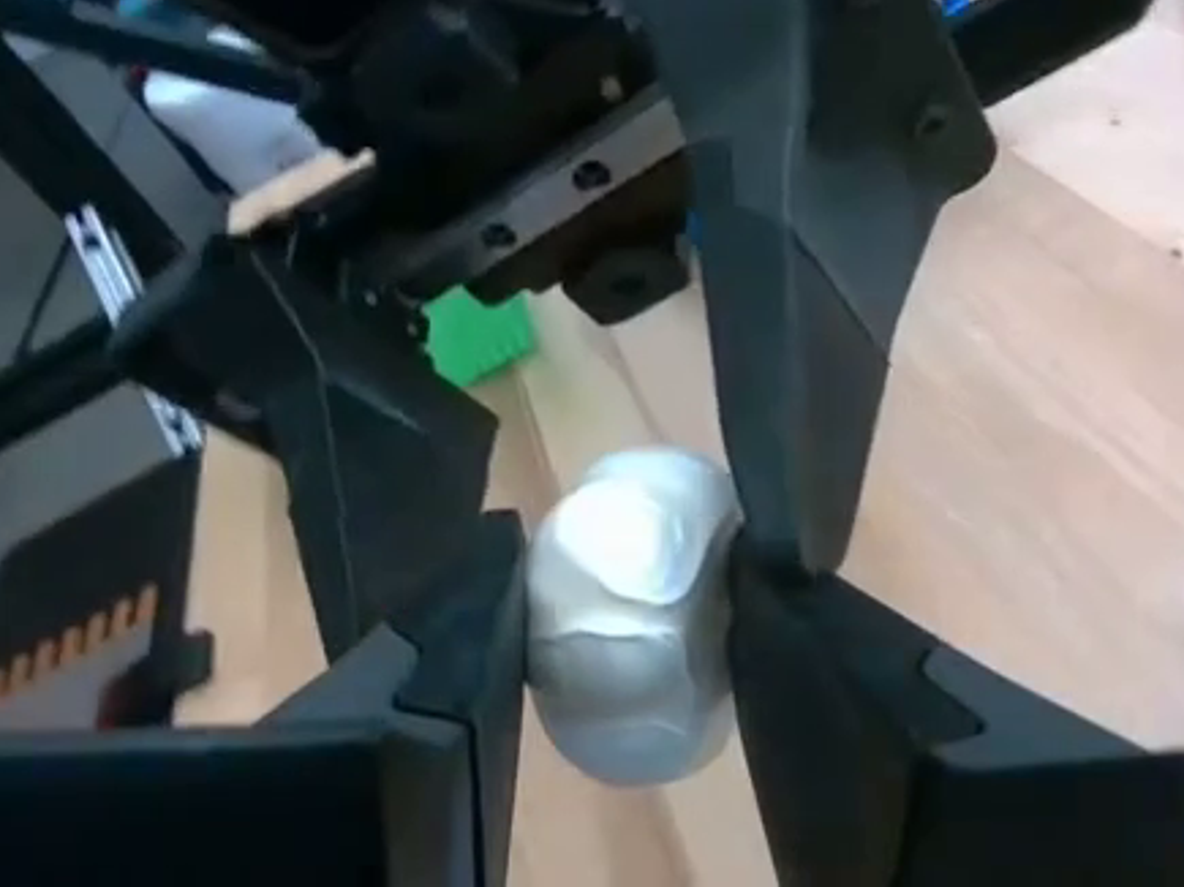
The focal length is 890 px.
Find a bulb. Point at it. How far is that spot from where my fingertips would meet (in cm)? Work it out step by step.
Where the fingertips would meet: at (643, 553), depth ≈ 10.9 cm
Bulb: at (630, 545), depth ≈ 9.5 cm
Forward = object depth - fingertip depth = 9.5 - 10.9 = -1.4 cm
Right of the fingertips ≈ -0.3 cm
Down from the fingertips ≈ -0.3 cm
Straight-line distance = √(forward² + right² + down²) = √((-1.4)² + (-0.3)² + (-0.3)²) = 1.5 cm
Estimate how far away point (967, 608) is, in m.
0.26
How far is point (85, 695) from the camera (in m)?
1.64
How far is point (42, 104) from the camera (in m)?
0.47
